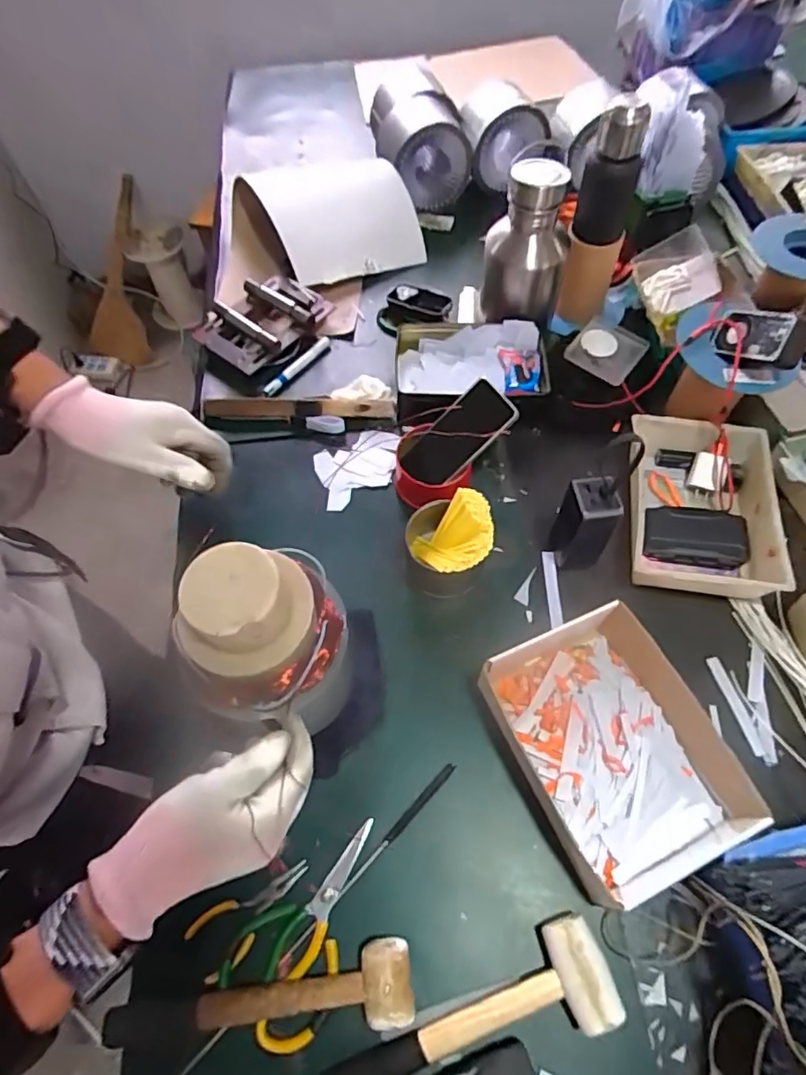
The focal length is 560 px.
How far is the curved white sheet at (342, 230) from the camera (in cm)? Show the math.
Edges: (235, 182), (426, 261)
Actual size ~ 37.3 cm
Size in pixels = sqrt((426 - 235)**2 + (261 - 182)**2) = 207 px
Depth = focal length * actual size / size in pixels = 560 * 37.3 / 207 = 100.9 cm
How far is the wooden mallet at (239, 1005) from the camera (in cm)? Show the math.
Edges: (105, 1015), (413, 993)
Actual size ~ 27.2 cm
Size in pixels = sqrt((413 - 105)**2 + (1015 - 993)**2) = 309 px
Depth = focal length * actual size / size in pixels = 560 * 27.2 / 309 = 49.3 cm
